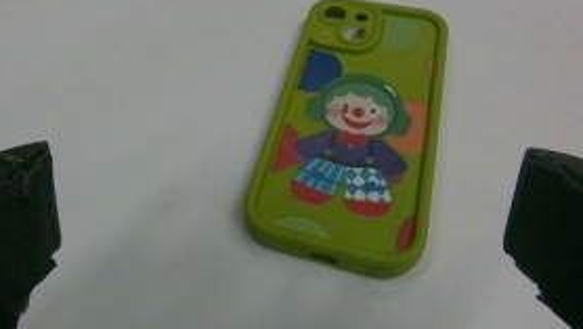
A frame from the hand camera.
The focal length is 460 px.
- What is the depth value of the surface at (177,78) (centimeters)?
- 24.6 centimeters
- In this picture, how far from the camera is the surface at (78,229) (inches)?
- 7.8 inches
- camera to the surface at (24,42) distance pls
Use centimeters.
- 26.2 centimeters
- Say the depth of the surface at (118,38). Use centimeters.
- 26.3 centimeters
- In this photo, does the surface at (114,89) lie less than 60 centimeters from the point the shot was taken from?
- Yes
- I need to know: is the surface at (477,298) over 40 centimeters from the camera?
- No
